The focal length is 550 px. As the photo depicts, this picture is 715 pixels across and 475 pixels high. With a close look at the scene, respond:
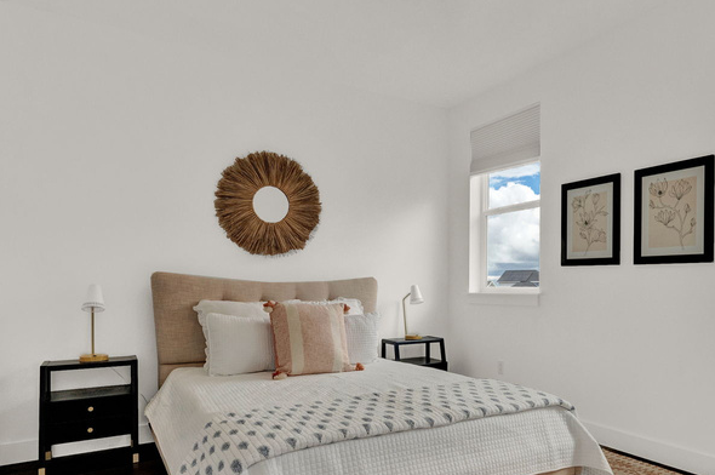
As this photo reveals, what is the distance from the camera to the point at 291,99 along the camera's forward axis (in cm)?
440

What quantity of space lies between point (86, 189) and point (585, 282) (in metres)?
3.23

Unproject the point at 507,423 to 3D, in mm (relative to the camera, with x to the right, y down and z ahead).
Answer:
(651, 807, 2262)

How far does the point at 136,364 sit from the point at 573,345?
274 cm

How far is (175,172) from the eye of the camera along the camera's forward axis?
3971mm

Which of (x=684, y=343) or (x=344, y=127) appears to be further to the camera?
(x=344, y=127)

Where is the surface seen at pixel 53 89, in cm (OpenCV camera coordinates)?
(-178, -87, 371)

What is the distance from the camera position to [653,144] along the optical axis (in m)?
3.12

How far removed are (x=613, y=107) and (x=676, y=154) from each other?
58 centimetres

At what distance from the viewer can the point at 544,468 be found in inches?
90.2

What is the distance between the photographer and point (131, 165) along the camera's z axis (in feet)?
12.7

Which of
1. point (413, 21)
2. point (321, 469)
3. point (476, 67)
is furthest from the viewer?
point (476, 67)

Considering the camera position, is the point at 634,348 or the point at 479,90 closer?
the point at 634,348

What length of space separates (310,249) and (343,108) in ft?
3.86

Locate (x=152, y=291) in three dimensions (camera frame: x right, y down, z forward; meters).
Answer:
(-1.31, 0.37, 3.82)

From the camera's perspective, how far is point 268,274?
4.21 meters

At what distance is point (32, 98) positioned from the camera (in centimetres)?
366

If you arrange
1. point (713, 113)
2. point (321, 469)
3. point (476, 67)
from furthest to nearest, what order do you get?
point (476, 67)
point (713, 113)
point (321, 469)

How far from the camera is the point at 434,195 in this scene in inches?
195

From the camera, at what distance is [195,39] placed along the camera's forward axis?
157 inches

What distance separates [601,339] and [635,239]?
0.68 meters

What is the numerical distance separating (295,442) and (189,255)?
2367 millimetres

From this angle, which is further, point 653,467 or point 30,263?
point 30,263
